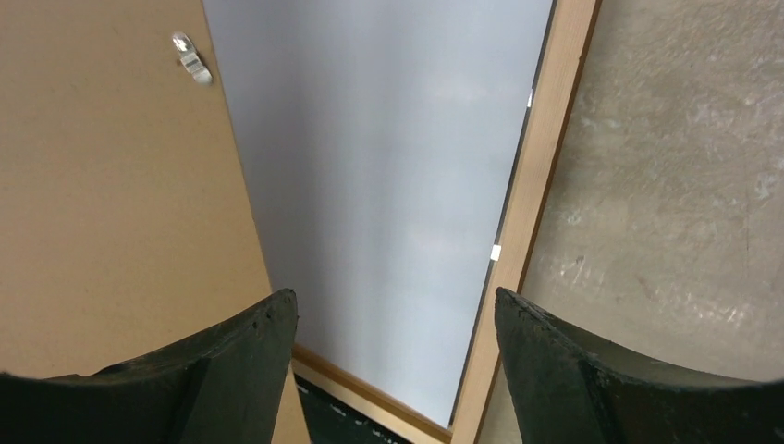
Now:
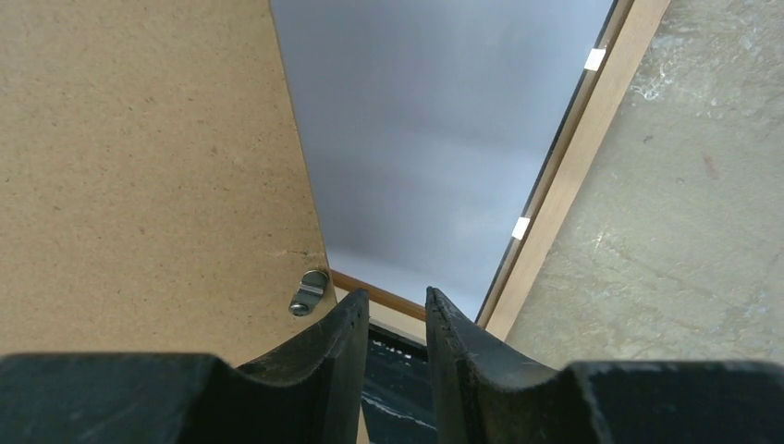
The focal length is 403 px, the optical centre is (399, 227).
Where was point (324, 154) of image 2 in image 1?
[319, 266]
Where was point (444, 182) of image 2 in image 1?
[410, 293]
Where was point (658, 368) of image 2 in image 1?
on the gripper
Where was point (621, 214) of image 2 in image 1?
hidden
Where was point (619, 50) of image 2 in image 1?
[522, 188]
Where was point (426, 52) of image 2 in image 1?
[383, 186]
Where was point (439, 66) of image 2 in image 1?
[394, 196]
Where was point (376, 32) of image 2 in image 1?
[346, 172]
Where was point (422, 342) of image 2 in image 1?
[411, 439]
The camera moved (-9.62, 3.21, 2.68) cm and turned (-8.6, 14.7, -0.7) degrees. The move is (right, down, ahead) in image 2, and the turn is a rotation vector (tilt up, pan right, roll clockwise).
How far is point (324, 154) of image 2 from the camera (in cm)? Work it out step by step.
Same point in image 1: (319, 266)
Lens distortion: small
With the camera's turn undone = (319, 266) rotated by (8.6, -14.7, 0.7) degrees = (203, 204)
Shift in x = 203 - 324 = -121 px
Pixels from centre = 203 - 399 = -196 px
Depth = (focal length * move right - pixels from centre * move ahead) / shift = (403 * (-9.62) - (-196) * 2.68) / (-121) = (-3876.86 - (-525.28)) / (-121) = -3351.58 / (-121) = 27.7 cm
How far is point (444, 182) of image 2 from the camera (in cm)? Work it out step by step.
Same point in image 1: (410, 293)
Lens distortion: small
With the camera's turn undone = (410, 293) rotated by (8.6, -14.7, 0.7) degrees = (305, 232)
Shift in x = 305 - 444 = -139 px
Pixels from centre = 305 - 399 = -94 px
Depth = (focal length * move right - pixels from centre * move ahead) / shift = (403 * (-9.62) - (-94) * 2.68) / (-139) = (-3876.86 - (-251.92)) / (-139) = -3624.94 / (-139) = 26.1 cm
